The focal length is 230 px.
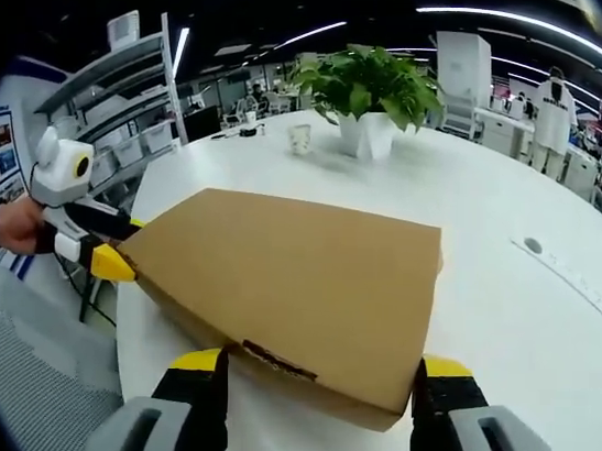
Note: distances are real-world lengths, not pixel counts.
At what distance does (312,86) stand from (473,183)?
0.454m

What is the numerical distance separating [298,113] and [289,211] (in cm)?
153.3

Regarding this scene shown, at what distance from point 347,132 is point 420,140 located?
14.06 inches

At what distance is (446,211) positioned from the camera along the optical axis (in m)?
0.346

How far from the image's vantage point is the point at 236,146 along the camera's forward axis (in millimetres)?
891

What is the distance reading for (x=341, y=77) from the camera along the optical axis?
46.2cm

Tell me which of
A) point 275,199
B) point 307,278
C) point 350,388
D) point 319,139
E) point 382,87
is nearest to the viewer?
point 350,388

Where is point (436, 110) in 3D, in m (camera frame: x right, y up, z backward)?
(0.307, 0.280, -0.430)

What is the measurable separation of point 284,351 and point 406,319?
61 millimetres

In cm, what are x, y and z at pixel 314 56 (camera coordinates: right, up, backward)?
(25.9, 480.9, -530.6)

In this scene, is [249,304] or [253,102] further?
[253,102]

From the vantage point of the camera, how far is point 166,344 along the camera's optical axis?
210 mm

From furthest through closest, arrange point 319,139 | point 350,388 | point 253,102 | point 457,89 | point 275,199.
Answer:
point 253,102, point 457,89, point 319,139, point 275,199, point 350,388

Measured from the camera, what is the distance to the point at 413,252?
5.42 inches

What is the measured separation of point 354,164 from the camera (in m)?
0.548

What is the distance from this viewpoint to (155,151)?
68.95 inches

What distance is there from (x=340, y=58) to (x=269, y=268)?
0.455m

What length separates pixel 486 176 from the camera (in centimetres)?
45.5

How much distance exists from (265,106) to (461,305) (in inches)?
228.45

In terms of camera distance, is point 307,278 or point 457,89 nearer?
point 307,278

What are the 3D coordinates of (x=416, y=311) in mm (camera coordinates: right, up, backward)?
(58, -43, -101)

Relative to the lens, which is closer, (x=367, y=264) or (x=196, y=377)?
(x=196, y=377)

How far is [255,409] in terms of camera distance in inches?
5.87
